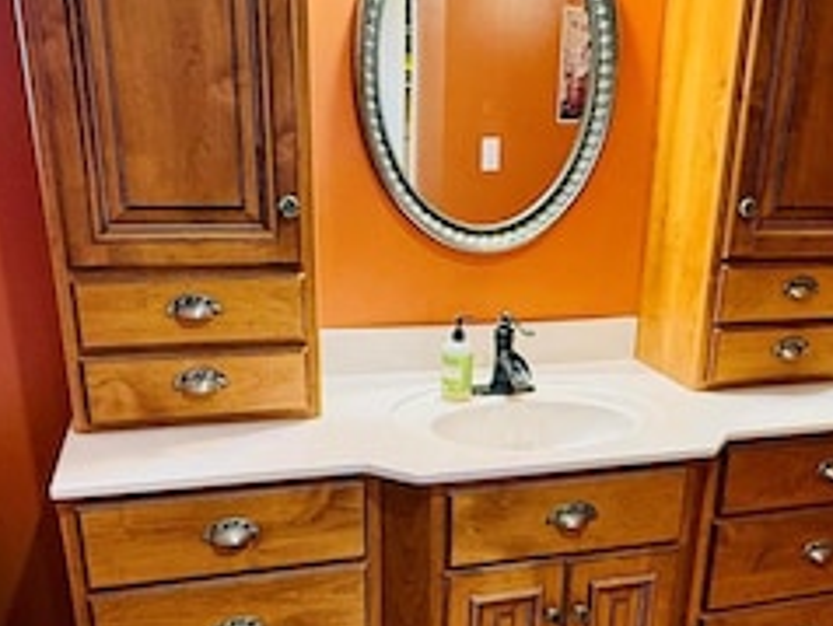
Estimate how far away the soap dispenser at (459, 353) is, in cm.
190.7
